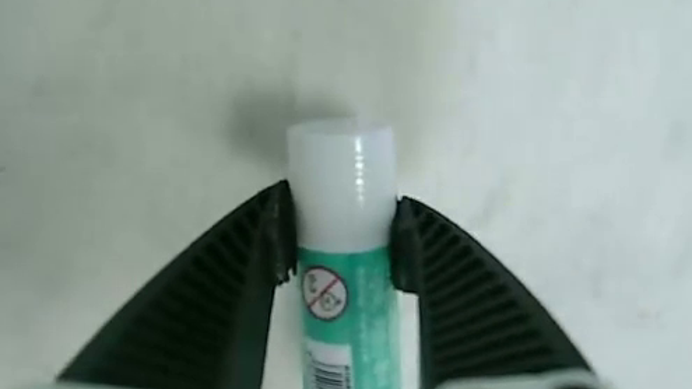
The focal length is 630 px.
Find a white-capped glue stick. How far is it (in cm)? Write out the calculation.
Position in the image: (340, 168)
Endpoints: (300, 288), (391, 286)
Apparent size = sqrt((391 - 300)**2 + (288 - 286)**2) = 91 px
Physical size ~ 1.9 cm
Depth = focal length * physical size / apparent size = 630 * 1.9 / 91 = 13.2 cm
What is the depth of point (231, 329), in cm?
9.4
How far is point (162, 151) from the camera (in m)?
0.139
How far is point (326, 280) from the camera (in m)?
0.128
